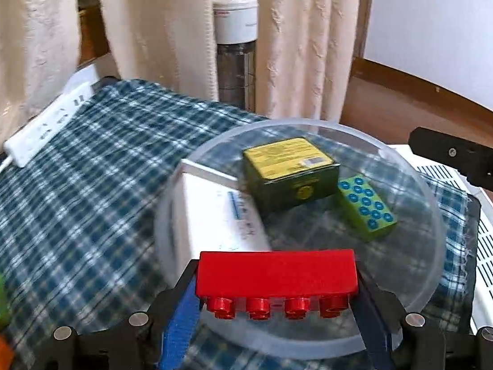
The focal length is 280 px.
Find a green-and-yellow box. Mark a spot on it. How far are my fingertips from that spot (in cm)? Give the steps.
Where the fingertips would meet: at (275, 265), depth ~ 13.1 cm
Green-and-yellow box: at (290, 170), depth ~ 21.4 cm
Forward = object depth - fingertip depth = 21.4 - 13.1 = 8.3 cm
Right of the fingertips ~ 1.1 cm
Down from the fingertips ~ -5.2 cm
Distance = sqrt(forward**2 + right**2 + down**2) = sqrt(8.3**2 + 1.1**2 + (-5.2)**2) = 9.9 cm
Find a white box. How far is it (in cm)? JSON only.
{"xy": [211, 220], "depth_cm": 18.3}
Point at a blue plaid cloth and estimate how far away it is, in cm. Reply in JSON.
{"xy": [86, 203], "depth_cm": 23.7}
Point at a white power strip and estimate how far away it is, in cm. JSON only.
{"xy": [46, 123], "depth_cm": 30.4}
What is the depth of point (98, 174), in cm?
26.8
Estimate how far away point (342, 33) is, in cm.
112.9
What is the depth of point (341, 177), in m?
0.272
